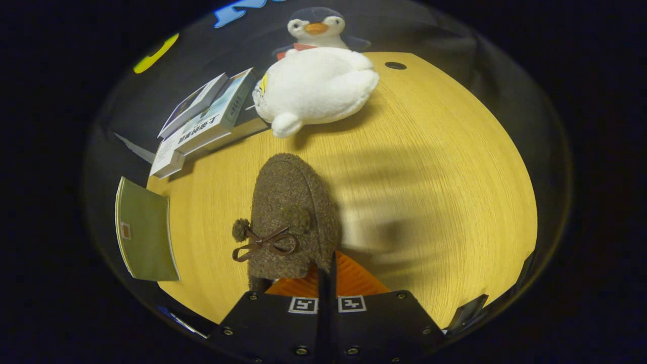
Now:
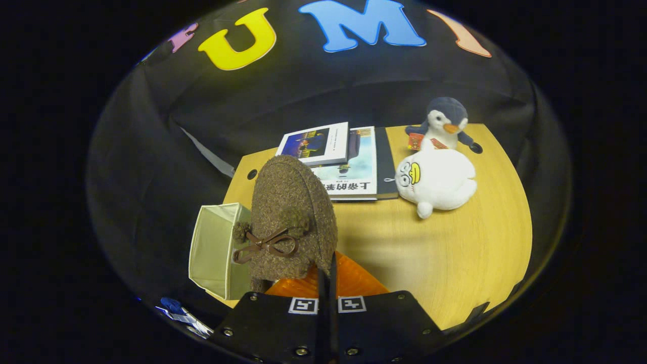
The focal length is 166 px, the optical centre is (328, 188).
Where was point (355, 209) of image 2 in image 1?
[223, 155]
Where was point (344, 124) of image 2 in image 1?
[221, 75]
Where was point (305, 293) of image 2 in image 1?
on the gripper
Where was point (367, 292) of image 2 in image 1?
on the gripper
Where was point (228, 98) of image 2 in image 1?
[146, 94]
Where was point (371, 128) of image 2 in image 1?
[248, 70]
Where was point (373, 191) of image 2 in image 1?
[218, 121]
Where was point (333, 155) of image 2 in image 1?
[196, 104]
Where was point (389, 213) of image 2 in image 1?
[256, 150]
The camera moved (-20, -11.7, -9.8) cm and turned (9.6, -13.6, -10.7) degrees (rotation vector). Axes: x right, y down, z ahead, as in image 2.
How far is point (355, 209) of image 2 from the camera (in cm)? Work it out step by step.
Match in image 1: (223, 155)
Lens distortion: too large to triangulate
Depth by eye ≈ 43.2 cm
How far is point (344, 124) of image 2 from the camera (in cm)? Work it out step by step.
Match in image 1: (221, 75)
Lens distortion: too large to triangulate
Depth by eye ≈ 47.8 cm
